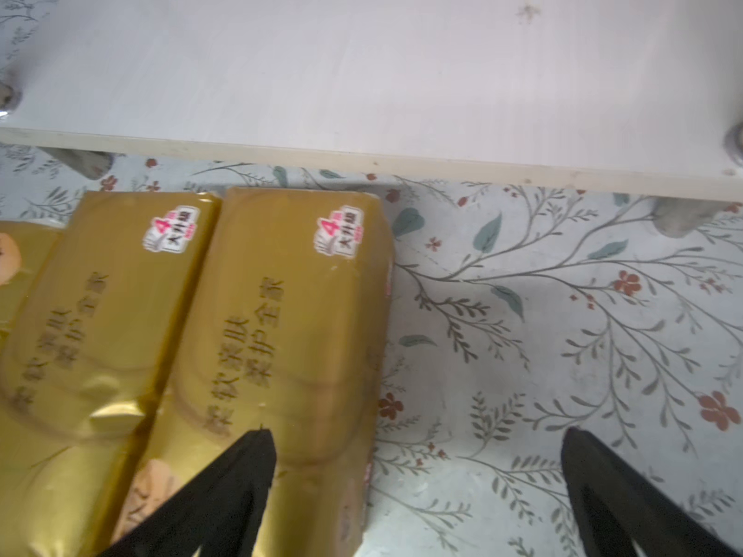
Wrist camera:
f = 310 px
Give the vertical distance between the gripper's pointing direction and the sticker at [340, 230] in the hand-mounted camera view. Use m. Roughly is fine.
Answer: up: 0.04
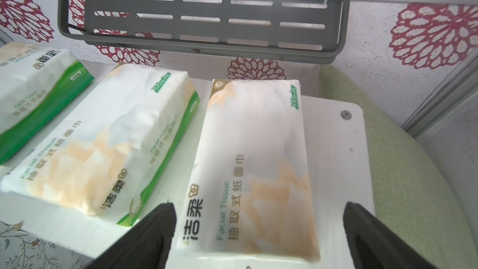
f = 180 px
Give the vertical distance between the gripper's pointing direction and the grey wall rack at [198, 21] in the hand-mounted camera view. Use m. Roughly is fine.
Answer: up: 0.08
